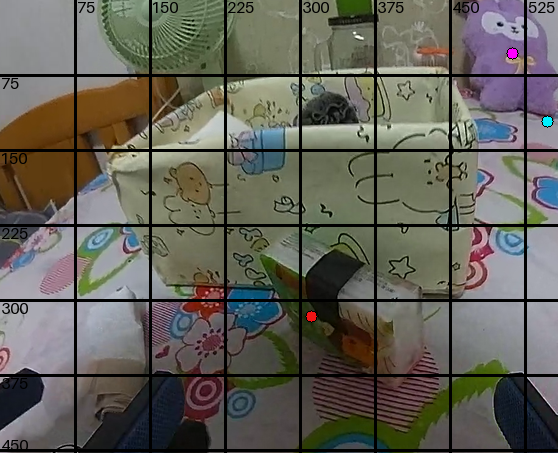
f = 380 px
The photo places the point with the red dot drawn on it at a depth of 6.4 inches.
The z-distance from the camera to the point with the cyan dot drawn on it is 15.6 inches.
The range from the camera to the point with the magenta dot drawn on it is 16.1 inches.
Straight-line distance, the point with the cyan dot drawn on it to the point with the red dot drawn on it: 17.9 inches.
